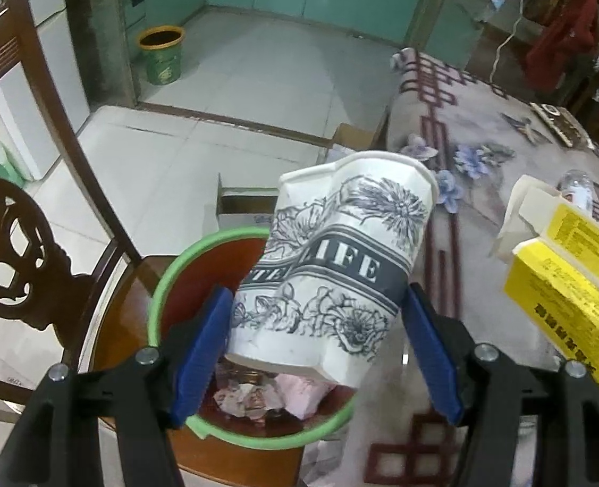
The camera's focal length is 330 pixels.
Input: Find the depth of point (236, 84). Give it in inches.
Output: ~63 inches.
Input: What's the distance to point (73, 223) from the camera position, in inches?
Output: ~42 inches.
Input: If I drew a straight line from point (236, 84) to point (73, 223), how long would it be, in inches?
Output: ~43 inches.
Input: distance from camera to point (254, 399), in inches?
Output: ~14 inches.
